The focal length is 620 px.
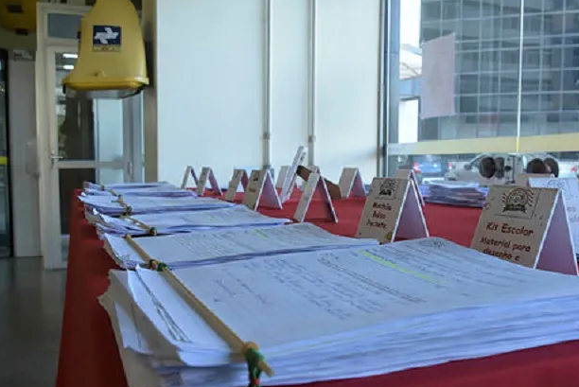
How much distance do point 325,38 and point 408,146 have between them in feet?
3.04

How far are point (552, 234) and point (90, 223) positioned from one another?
1.08 metres

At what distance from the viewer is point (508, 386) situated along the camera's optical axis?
450 millimetres

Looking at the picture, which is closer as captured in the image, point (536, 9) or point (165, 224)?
point (165, 224)

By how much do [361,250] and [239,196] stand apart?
180cm

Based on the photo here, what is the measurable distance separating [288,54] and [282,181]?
5.22 feet

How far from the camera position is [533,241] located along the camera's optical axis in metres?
0.74

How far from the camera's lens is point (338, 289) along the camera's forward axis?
0.58 m

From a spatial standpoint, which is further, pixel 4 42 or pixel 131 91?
pixel 4 42

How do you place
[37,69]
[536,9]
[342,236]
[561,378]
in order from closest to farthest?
[561,378], [342,236], [536,9], [37,69]

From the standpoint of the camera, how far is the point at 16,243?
6.63 metres

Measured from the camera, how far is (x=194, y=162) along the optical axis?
3894 mm

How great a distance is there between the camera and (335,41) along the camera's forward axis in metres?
4.26

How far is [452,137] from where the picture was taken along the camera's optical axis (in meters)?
3.99

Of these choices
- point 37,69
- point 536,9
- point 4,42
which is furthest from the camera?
point 4,42

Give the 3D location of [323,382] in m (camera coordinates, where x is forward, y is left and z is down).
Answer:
(0.43, -0.02, 0.13)

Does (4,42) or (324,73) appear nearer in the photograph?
(324,73)

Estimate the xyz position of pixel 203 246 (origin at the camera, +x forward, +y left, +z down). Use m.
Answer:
(0.93, 0.13, 0.08)

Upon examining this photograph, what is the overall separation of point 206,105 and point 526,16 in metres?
1.93

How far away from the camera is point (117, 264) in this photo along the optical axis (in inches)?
33.8

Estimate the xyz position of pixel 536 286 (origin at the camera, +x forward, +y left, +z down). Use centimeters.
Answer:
(55, -22, 8)

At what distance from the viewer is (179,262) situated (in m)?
0.78

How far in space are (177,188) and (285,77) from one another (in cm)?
177
